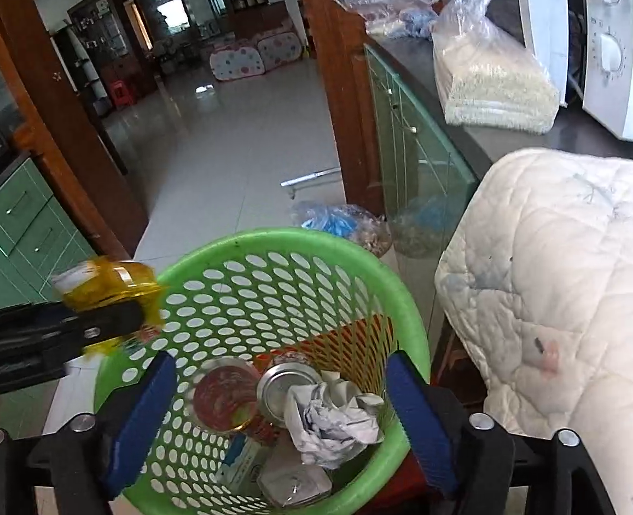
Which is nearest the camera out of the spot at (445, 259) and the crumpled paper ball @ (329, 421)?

The nearer one is the crumpled paper ball @ (329, 421).

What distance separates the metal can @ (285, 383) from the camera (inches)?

The depth is 11.0 in.

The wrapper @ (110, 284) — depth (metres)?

0.147 m or so.

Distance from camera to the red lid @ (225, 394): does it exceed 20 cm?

yes

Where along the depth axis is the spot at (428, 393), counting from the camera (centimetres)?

It's about 8.7 cm away.

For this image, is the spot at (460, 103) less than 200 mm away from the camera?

no

